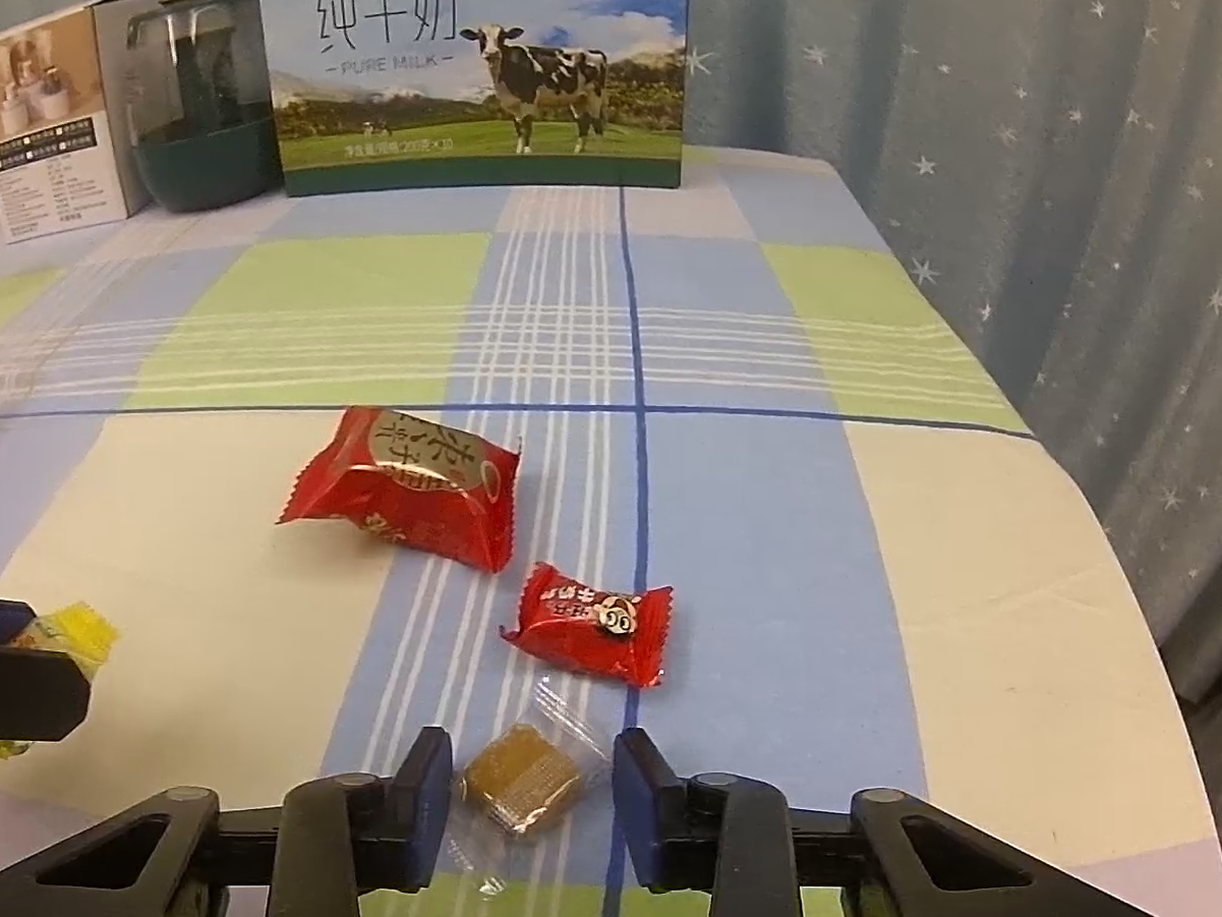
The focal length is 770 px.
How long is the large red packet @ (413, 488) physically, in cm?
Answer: It comes to about 6.2 cm.
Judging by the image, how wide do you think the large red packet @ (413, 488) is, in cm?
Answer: Close to 3.7 cm.
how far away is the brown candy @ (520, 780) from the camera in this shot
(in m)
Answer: That's 0.166 m.
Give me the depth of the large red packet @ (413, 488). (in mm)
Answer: Somewhere near 210 mm.
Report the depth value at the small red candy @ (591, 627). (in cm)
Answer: Roughly 18.5 cm.
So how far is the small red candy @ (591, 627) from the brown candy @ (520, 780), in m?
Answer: They're about 0.042 m apart.
